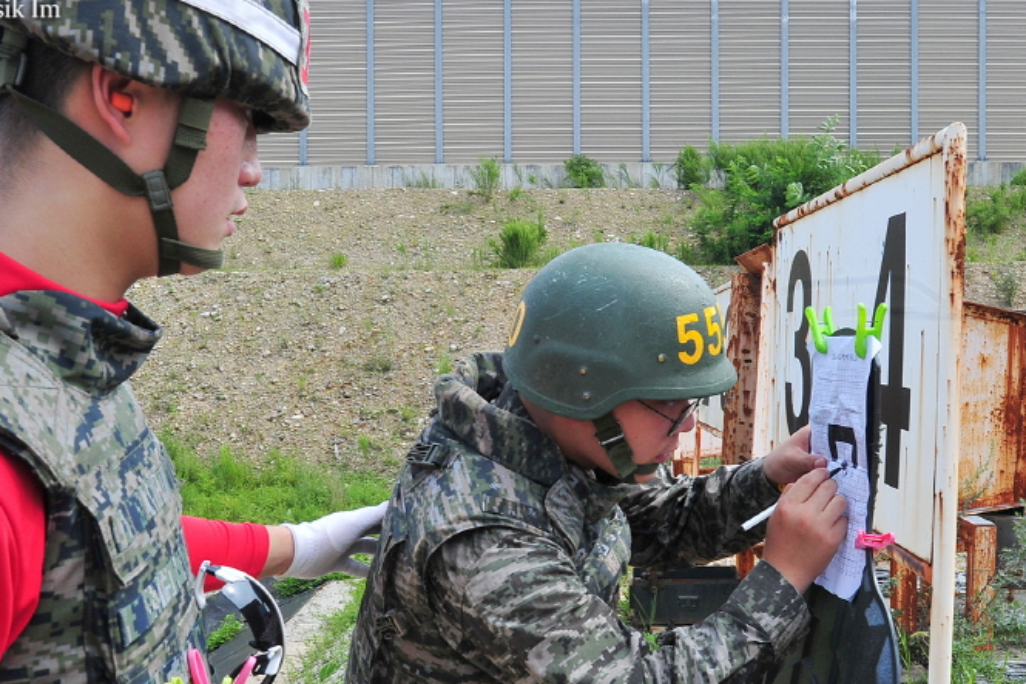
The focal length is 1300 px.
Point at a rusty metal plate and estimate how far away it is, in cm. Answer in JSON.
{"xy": [1014, 403], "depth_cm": 453.0}
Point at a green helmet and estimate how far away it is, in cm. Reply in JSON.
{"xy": [142, 8], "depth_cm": 109.9}
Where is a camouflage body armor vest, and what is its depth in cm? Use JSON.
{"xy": [403, 646], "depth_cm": 155.5}
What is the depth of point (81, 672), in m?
1.011
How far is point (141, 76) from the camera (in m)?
1.075
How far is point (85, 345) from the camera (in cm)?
103.7
